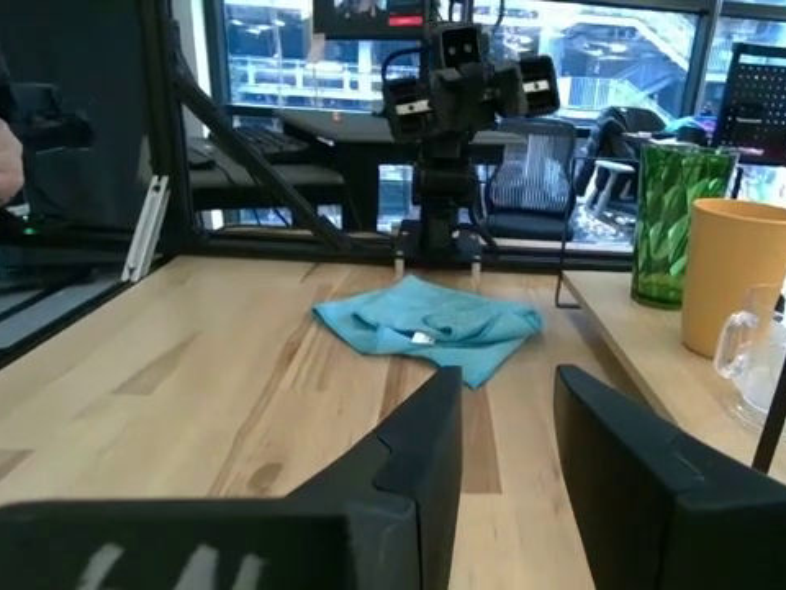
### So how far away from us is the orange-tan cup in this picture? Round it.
0.40 metres

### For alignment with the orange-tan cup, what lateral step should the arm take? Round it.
0.20 metres to the right

